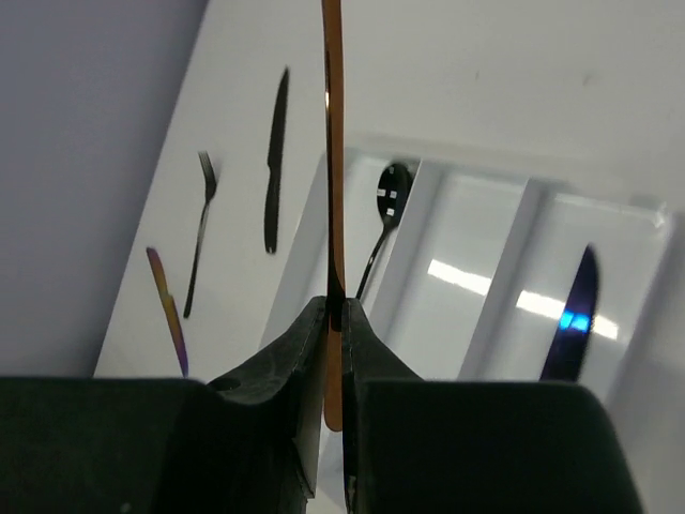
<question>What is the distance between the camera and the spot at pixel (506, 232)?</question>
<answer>~29.9 centimetres.</answer>
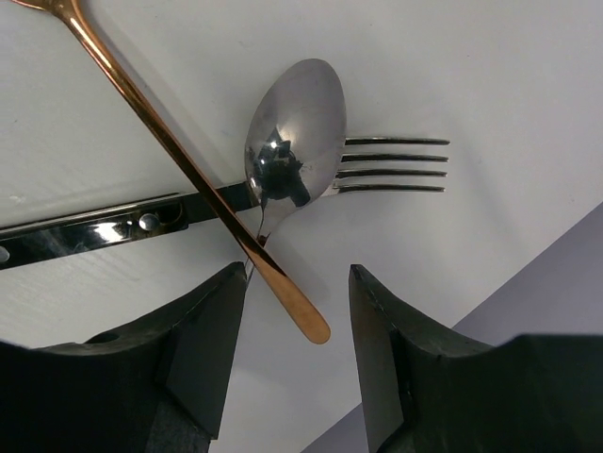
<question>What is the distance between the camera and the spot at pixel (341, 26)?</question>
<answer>~12.5 centimetres.</answer>
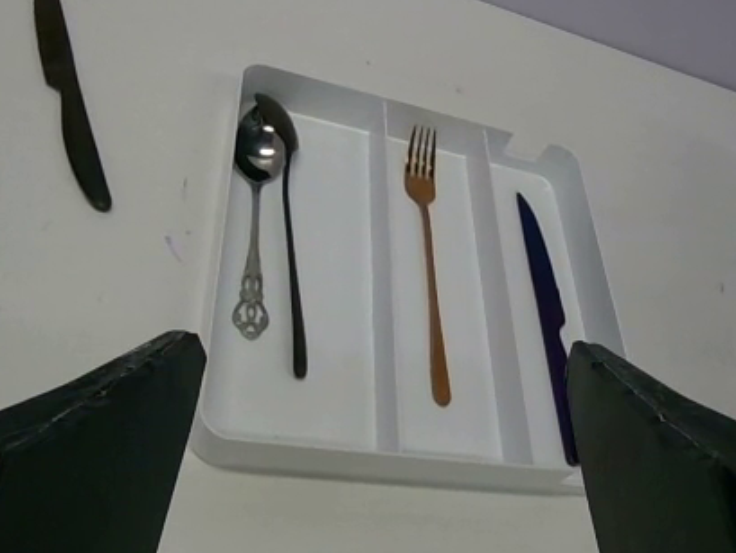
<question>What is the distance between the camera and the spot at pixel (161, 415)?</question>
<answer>~13.2 centimetres.</answer>
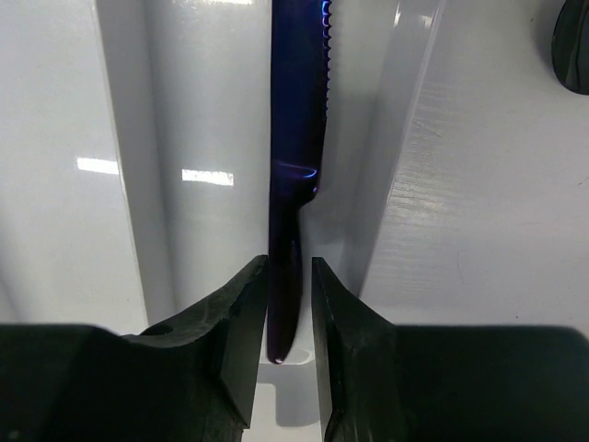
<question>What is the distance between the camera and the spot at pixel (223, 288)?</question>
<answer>~10.5 centimetres.</answer>
